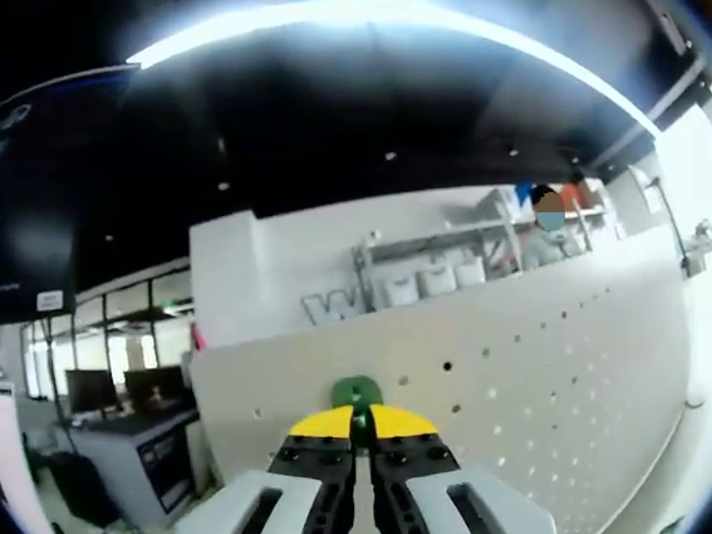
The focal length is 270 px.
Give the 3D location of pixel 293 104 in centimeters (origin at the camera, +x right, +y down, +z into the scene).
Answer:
(-47.9, -125.1, 174.6)

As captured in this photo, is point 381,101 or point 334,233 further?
point 334,233

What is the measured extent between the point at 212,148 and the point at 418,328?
2.361 metres

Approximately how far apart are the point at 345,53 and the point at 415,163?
142.3 centimetres

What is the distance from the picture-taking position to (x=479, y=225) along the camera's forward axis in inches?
91.78

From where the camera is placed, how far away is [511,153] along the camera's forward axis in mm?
2658

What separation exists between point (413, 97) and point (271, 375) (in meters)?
2.372

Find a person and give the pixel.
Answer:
(551,233)

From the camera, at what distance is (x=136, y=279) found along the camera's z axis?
2.876 metres

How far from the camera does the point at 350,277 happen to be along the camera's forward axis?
2625mm

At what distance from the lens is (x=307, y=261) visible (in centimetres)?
265.3

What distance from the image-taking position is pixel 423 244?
93.92 inches

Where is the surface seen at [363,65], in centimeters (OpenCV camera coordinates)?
(5.4, -148.0, 155.8)

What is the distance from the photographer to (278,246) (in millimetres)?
2693

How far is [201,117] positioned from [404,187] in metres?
2.191

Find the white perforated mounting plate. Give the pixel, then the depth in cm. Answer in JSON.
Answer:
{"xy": [541, 390], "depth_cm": 13.0}

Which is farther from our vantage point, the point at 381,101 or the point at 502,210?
the point at 502,210

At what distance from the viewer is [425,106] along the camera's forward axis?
6.547 ft

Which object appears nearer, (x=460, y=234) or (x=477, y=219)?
(x=460, y=234)
